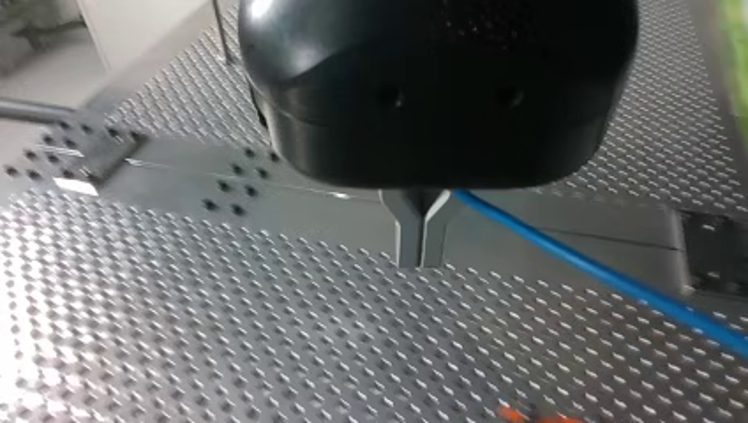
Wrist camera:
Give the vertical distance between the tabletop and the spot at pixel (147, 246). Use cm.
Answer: 0
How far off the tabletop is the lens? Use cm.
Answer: 36
